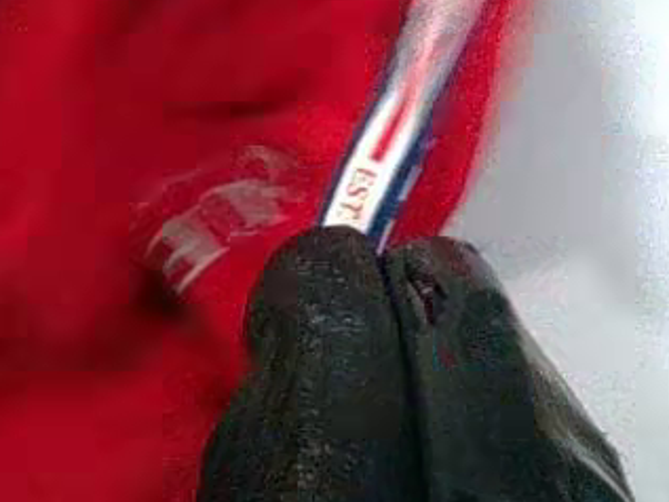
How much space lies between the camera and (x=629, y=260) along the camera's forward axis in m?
0.172

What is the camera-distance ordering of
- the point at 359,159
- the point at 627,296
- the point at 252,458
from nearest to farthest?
the point at 252,458 < the point at 359,159 < the point at 627,296

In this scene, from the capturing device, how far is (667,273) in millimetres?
171

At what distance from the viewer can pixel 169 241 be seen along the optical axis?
0.415 feet

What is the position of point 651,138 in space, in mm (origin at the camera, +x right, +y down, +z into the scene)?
(65, -23, 177)

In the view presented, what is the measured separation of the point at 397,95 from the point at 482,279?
0.159 ft

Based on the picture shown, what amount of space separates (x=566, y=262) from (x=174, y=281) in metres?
0.085

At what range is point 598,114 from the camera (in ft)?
0.583

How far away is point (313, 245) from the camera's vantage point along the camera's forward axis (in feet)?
0.278

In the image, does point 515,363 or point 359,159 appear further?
point 359,159

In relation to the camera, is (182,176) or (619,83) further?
(619,83)

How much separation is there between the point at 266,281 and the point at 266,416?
0.019 metres

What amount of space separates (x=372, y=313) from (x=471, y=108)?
0.075m

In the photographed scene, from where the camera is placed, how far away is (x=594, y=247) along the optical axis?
17.3cm

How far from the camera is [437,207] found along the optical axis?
5.56 inches

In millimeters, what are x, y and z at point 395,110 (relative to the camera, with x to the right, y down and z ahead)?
(8, -20, 120)

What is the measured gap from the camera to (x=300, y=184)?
0.428 ft

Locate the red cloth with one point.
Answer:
[3, 287]
